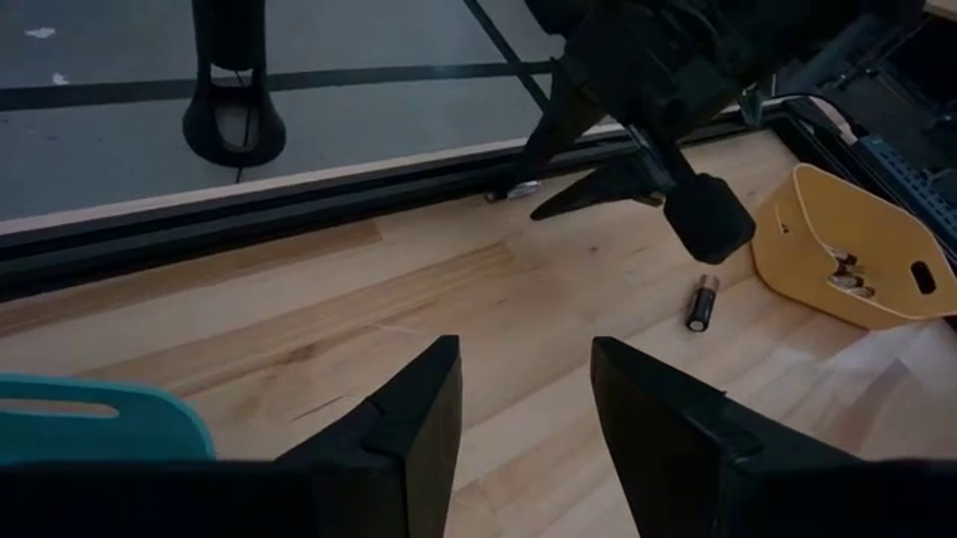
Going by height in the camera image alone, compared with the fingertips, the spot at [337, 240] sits higher.
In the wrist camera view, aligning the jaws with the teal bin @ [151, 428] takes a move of 12 cm left and 5 cm down.
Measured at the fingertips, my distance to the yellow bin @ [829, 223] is 44 cm.
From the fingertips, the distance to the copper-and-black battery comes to 28 cm.
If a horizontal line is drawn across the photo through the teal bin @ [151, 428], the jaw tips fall above it.
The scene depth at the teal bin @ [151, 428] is 16 cm.
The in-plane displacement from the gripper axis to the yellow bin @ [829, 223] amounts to 30 cm right and 5 cm down.
